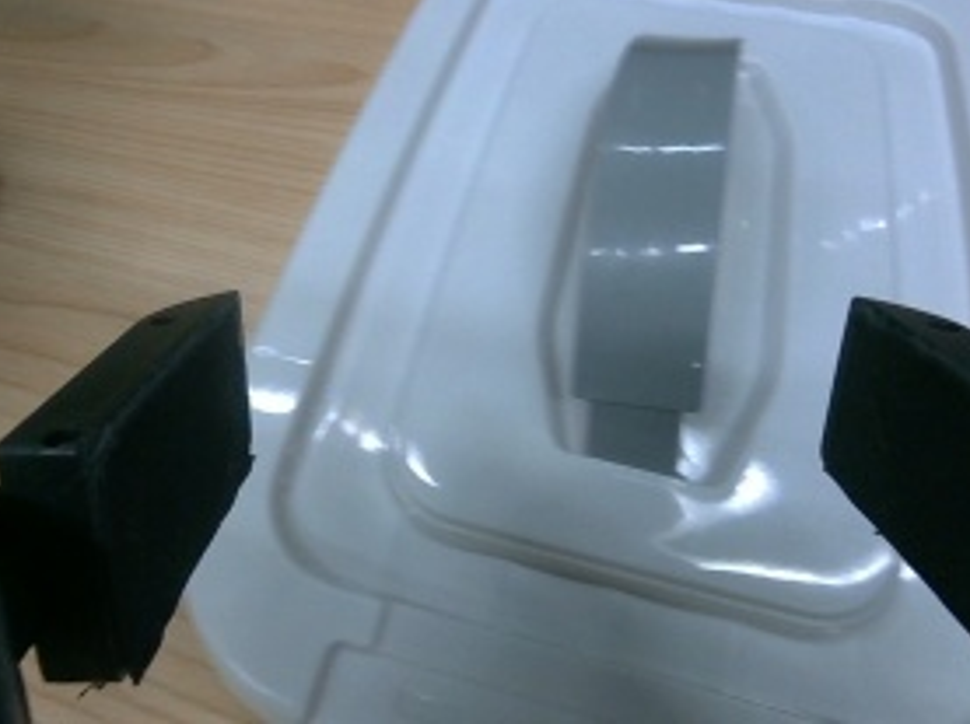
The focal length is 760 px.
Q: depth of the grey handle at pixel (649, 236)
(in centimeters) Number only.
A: 14.4
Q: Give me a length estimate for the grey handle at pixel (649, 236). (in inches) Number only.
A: 3.6
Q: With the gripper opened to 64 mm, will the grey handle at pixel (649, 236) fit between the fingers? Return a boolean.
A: true
